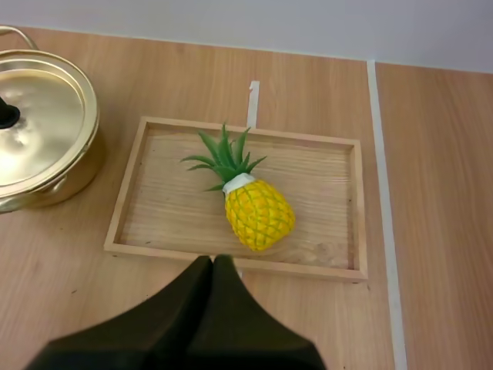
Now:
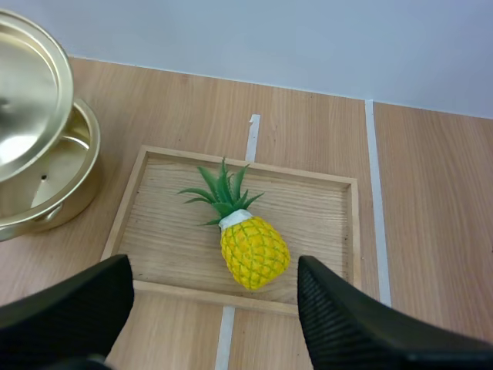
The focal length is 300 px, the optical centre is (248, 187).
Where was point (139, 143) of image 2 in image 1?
[138, 115]
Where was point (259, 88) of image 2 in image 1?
[257, 53]
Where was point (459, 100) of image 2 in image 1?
[465, 55]
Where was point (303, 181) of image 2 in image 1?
[306, 145]
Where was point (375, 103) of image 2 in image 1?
[377, 63]
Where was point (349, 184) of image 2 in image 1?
[352, 146]
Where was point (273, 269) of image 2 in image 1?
[278, 229]
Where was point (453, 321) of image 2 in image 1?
[457, 274]
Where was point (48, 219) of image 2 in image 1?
[54, 191]
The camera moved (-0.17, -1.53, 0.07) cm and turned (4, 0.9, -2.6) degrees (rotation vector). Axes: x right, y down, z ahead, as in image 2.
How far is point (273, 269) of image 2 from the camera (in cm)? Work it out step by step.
In image 1: (278, 229)
Lens distortion: small
With the camera's turn undone = (278, 229) rotated by (-4, -0.9, 2.6) degrees = (271, 252)
Parallax in y = 252 - 269 = -17 px
Pixels from centre = 252 - 187 = 65 px
Depth = (focal length * move down - pixels from centre * move ahead) / parallax = (300 * (-1.53) - 65 * 0.07) / (-17) = (-459 - 4.55) / (-17) = -463.55 / (-17) = 27.3 cm
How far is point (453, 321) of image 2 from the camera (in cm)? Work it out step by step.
In image 1: (457, 274)
Lens distortion: small
With the camera's turn undone = (457, 274) rotated by (-4, -0.9, 2.6) degrees = (450, 306)
Parallax in y = 306 - 321 = -15 px
Pixels from centre = 306 - 187 = 119 px
Depth = (focal length * move down - pixels from centre * move ahead) / parallax = (300 * (-1.53) - 119 * 0.07) / (-15) = (-459 - 8.33) / (-15) = -467.33 / (-15) = 31.2 cm
